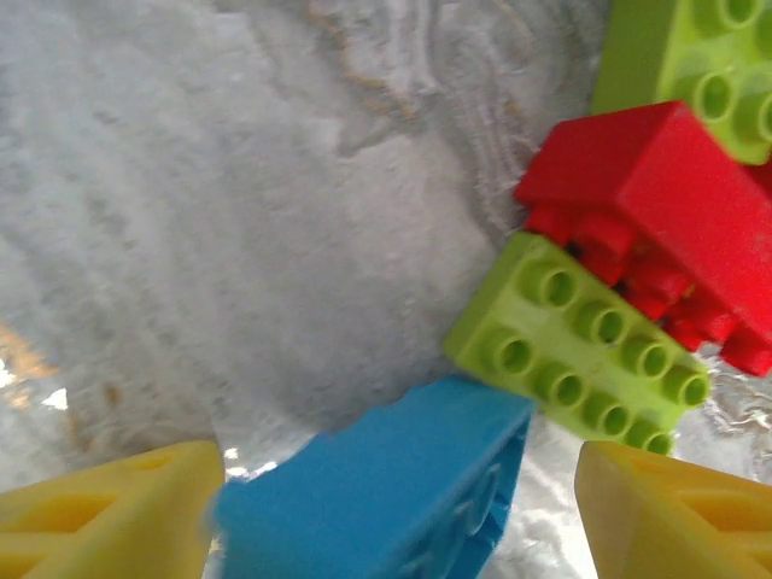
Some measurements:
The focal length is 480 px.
**Question:** If the picture were mirrored vertically, on which side of the lime brick at (579, 350) would the light blue brick at (386, 495) show up, left or right?
**Answer:** Left

**Question:** Would a line sliding down from the top of the photo reach the red brick at (664, 193) before the light blue brick at (386, 495)?
**Answer:** Yes

**Question:** Which edge should a side-to-side scan start from, left or right, if the lime brick at (579, 350) is meant to come after the light blue brick at (386, 495)?
**Answer:** Left

**Question:** If the photo is trimmed a little at a time from the top, which of the lime brick at (579, 350) or the light blue brick at (386, 495) gets cut off first?
**Answer:** The lime brick

**Question:** With y measured upward from the image's bottom edge, is the y of the lime brick at (579, 350) greater than the y of the red brick at (664, 193)?
**Answer:** No

**Question:** Imagine walking toward the camera from a point far beyond both objects along its line of sight. Which would you reach second, the light blue brick at (386, 495) or the lime brick at (579, 350)?
**Answer:** The light blue brick

